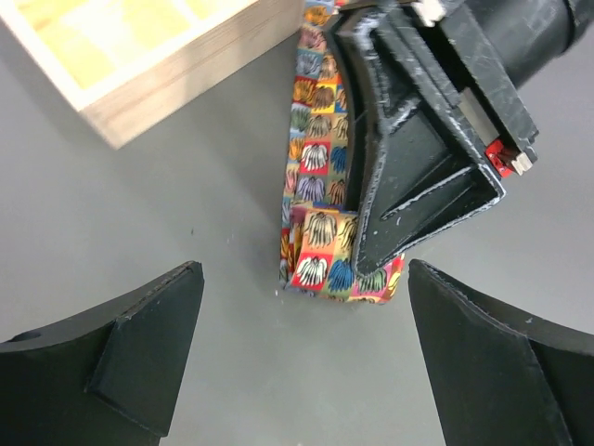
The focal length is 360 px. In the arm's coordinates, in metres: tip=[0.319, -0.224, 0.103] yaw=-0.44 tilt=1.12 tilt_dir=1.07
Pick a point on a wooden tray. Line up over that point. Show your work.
Wooden tray: pixel (118, 78)
Where the gripper would land: (295, 281)
Gap right in the picture ≈ -0.096 m
Gap up in the picture ≈ 0.103 m
Picture right, in the arm's axes = (cos(yaw), sin(yaw)) = (cos(-0.44), sin(-0.44)) = (0.905, -0.426)
Picture up, in the arm's axes = (-sin(yaw), cos(yaw)) = (0.426, 0.905)
Move = gap right · picture right + gap up · picture up = -0.096 · (0.905, -0.426) + 0.103 · (0.426, 0.905) = (-0.043, 0.134) m
New position = tip + move = (0.319, -0.224) + (-0.043, 0.134) = (0.276, -0.090) m
Distance to move = √((-0.043)² + 0.134²) = 0.141 m
Lined up to begin with (within 0.02 m)? 0.141 ≥ 0.02, so no
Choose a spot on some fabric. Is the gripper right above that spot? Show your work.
Fabric: pixel (318, 234)
Where the gripper would land: (295, 281)
Gap right in the picture ≈ 0.010 m
Gap up in the picture ≈ 0.023 m
Picture right, in the arm's axes = (cos(yaw), sin(yaw)) = (cos(-0.44), sin(-0.44)) = (0.905, -0.426)
Picture up, in the arm's axes = (-sin(yaw), cos(yaw)) = (0.426, 0.905)
Move = gap right · picture right + gap up · picture up = 0.010 · (0.905, -0.426) + 0.023 · (0.426, 0.905) = (0.019, 0.017) m
New position = tip + move = (0.319, -0.224) + (0.019, 0.017) = (0.338, -0.207) m
Distance to move = √(0.019² + 0.017²) = 0.025 m
Lined up (within 0.02 m)? 0.025 ≥ 0.02, so no
